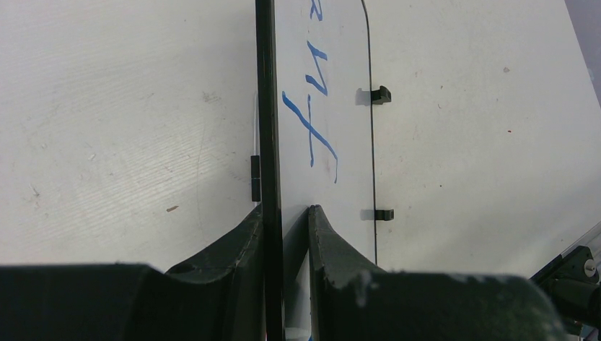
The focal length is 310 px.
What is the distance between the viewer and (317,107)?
0.550 feet

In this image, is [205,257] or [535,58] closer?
[205,257]

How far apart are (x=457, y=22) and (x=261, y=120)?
1.560ft

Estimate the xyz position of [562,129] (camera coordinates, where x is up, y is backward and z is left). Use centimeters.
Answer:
(6.9, -52.6, -44.6)

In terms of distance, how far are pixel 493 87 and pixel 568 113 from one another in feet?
0.57

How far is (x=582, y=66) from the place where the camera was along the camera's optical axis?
0.55 meters

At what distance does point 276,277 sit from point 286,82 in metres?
0.07

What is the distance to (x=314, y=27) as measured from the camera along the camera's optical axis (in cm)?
16.9

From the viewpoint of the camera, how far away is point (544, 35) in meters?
0.52

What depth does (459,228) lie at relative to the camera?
454 millimetres

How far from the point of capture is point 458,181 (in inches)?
17.95

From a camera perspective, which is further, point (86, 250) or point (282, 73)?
point (86, 250)

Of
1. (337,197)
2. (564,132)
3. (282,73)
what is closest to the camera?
(282,73)

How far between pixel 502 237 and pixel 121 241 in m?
0.53

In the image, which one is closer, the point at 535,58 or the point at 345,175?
the point at 345,175

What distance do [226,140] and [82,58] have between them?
0.540ft

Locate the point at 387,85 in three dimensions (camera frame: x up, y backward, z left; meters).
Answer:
(0.115, -0.425, -0.118)

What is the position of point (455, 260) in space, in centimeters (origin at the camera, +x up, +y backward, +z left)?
(-13.1, -45.0, -22.6)

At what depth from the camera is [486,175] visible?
1.551 feet

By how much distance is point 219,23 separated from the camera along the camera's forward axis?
359 millimetres

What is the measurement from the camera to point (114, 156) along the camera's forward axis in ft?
1.05

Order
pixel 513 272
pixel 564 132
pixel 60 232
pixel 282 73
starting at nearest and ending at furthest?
pixel 282 73 → pixel 60 232 → pixel 513 272 → pixel 564 132

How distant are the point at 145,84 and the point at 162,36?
2.25 inches
